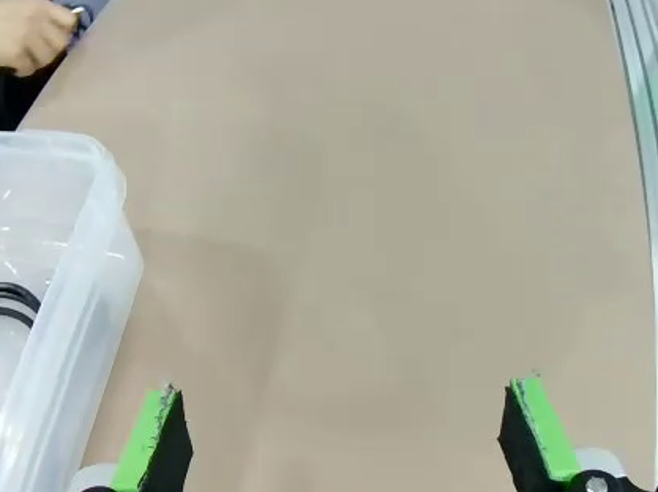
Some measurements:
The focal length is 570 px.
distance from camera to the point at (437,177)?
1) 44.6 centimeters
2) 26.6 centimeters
1
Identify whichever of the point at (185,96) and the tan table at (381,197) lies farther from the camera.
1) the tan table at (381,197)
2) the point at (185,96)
2
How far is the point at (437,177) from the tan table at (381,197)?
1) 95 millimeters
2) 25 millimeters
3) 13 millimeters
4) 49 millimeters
4
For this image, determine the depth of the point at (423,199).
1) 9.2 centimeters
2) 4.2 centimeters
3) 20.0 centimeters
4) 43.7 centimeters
4
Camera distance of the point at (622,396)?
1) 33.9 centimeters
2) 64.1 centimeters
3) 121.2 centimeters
1
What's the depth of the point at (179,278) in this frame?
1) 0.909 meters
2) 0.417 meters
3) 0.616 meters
2
